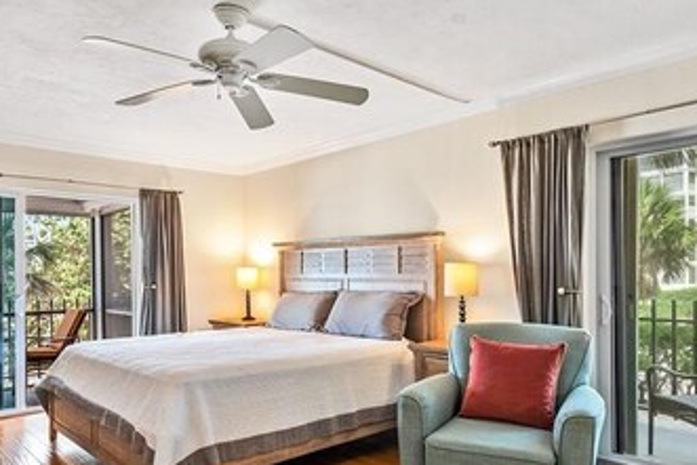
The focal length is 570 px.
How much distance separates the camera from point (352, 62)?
10.9 feet

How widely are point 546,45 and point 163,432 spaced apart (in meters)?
2.85

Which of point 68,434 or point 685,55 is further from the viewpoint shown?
point 68,434

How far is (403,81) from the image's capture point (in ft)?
12.1

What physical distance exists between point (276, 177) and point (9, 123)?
95.8 inches

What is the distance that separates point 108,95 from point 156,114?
483 mm

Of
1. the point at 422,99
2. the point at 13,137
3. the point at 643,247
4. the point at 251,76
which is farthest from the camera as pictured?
the point at 13,137

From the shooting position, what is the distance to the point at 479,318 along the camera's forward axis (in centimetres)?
411

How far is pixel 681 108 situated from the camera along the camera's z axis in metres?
3.16

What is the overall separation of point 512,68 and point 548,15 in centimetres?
69

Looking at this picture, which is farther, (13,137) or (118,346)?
(13,137)

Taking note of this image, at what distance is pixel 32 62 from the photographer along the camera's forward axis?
10.9ft

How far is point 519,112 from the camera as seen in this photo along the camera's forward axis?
12.9 feet

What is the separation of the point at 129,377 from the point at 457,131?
2.85 meters

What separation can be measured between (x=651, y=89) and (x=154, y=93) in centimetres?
274

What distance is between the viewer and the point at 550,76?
3616 millimetres

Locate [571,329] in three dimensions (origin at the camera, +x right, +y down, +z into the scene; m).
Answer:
(1.26, 0.55, 3.13)

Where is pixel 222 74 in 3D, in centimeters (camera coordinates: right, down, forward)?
(-60, -74, 275)

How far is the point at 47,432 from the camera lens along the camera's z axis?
4373 mm

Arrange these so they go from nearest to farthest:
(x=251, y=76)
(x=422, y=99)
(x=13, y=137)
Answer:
(x=251, y=76), (x=422, y=99), (x=13, y=137)

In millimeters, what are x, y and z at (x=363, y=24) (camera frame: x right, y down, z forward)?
(77, -1026, 2868)

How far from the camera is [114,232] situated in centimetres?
619

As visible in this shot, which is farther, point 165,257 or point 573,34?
point 165,257
